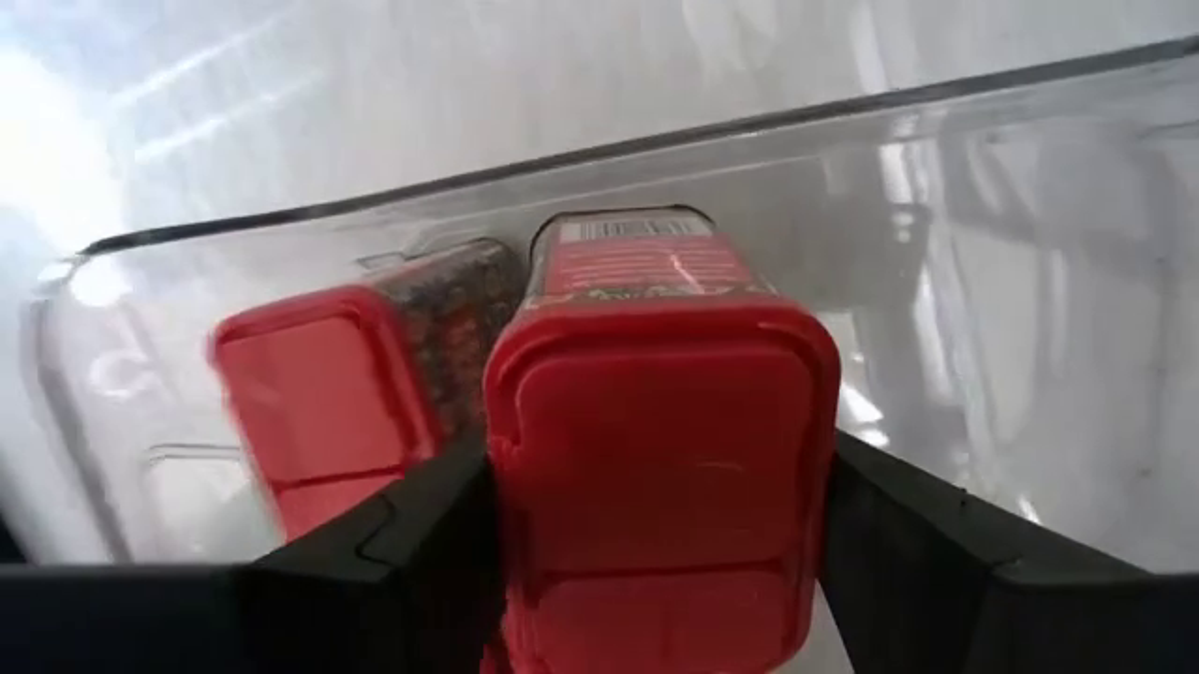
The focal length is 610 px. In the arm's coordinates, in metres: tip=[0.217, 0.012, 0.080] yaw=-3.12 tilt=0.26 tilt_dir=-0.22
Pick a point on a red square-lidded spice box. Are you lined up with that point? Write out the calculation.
Red square-lidded spice box: at (656, 431)
Where the gripper would land: (659, 448)
Offset right in the image ≈ 0.004 m
Offset up in the image ≈ 0.014 m
Image right, in the arm's axes = (cos(yaw), sin(yaw)) = (cos(-3.12), sin(-3.12)) = (-1.000, -0.022)
Image up, in the arm's axes = (-sin(yaw), cos(yaw)) = (0.022, -1.000)
Move = offset right * image right + offset up * image up = 0.004 * (-1.000, -0.022) + 0.014 * (0.022, -1.000) = (-0.004, -0.014) m
Target = tip + move = (0.217, 0.012) + (-0.004, -0.014) = (0.213, -0.002) m
Length of the move = sqrt((-0.004)^2 + (-0.014)^2) = 0.015 m
Lined up (within 0.02 m)? 0.015 < 0.02, so yes
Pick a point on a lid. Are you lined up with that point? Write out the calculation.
Lid: at (516, 450)
Where the gripper would land: (659, 448)
Offset right in the image ≈ -0.015 m
Offset up in the image ≈ 0.012 m
Image right, in the arm's axes = (cos(yaw), sin(yaw)) = (cos(-3.12), sin(-3.12)) = (-1.000, -0.022)
Image up, in the arm's axes = (-sin(yaw), cos(yaw)) = (0.022, -1.000)
Move = offset right * image right + offset up * image up = -0.015 * (-1.000, -0.022) + 0.012 * (0.022, -1.000) = (0.015, -0.012) m
Target = tip + move = (0.217, 0.012) + (0.015, -0.012) = (0.232, 0.000) m
Length of the move = sqrt(0.015^2 + (-0.012)^2) = 0.019 m
Lined up (within 0.02 m)? 0.019 < 0.02, so yes
